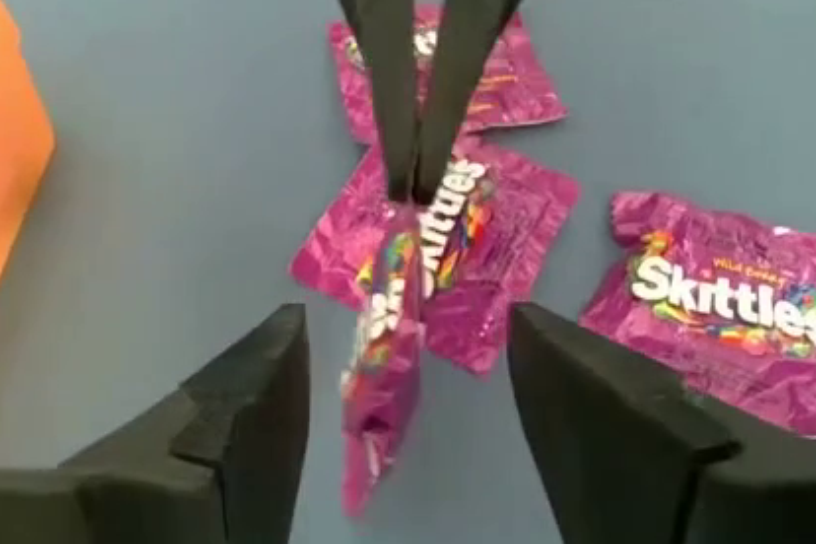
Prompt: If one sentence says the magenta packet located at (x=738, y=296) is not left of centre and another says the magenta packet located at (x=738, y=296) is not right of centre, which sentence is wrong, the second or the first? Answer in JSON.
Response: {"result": "the second"}

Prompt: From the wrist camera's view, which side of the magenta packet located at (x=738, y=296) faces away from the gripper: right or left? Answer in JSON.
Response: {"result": "right"}

